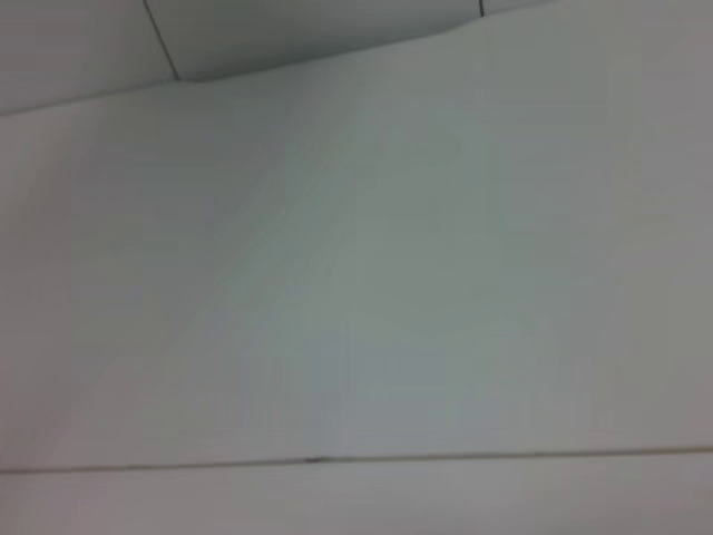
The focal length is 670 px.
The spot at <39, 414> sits 46.0 centimeters from the camera.
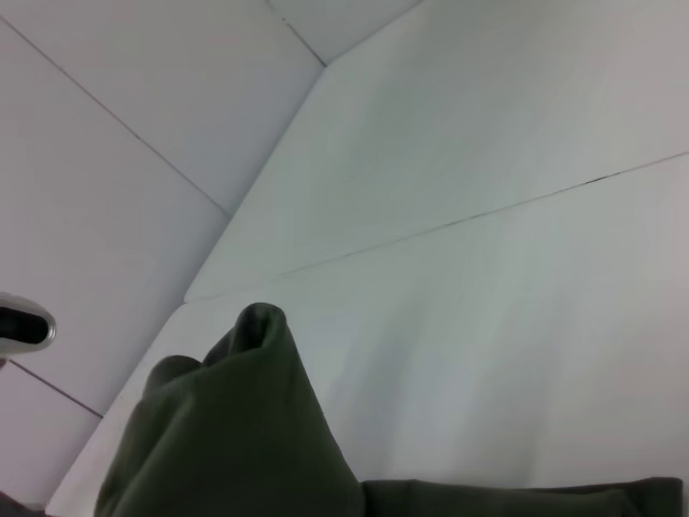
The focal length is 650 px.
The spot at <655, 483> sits 31.0 centimeters from the camera.
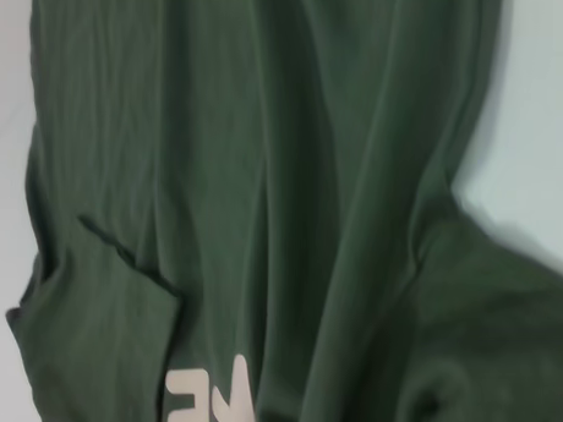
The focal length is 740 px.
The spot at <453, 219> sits 25.1 centimeters from the camera.
